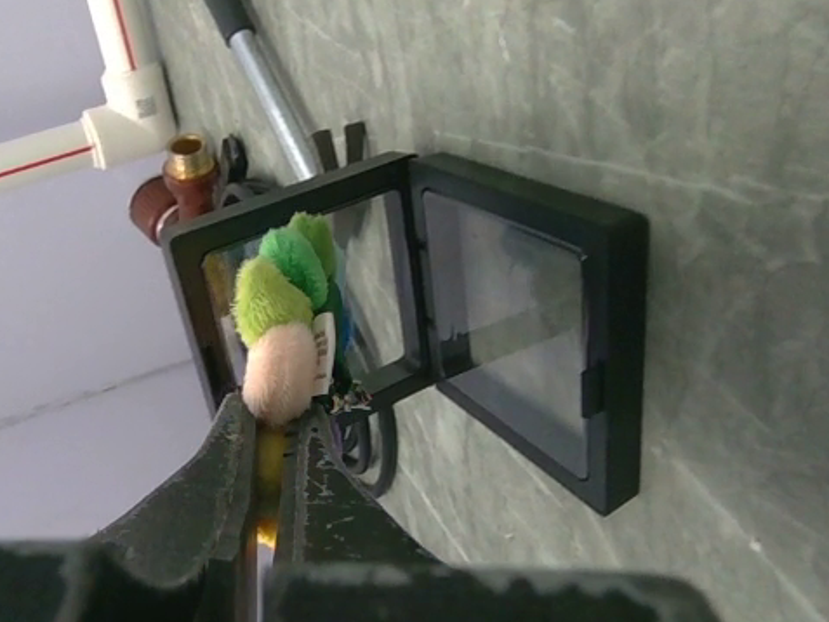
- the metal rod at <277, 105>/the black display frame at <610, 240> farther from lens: metal rod
